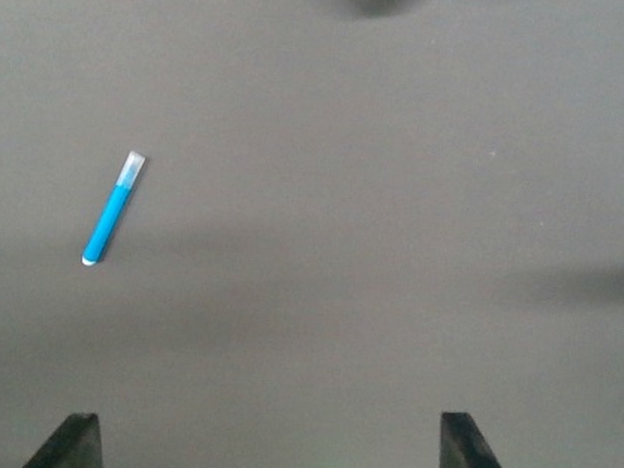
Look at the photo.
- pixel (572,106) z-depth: 532 mm
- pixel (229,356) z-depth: 638 mm
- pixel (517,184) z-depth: 559 mm
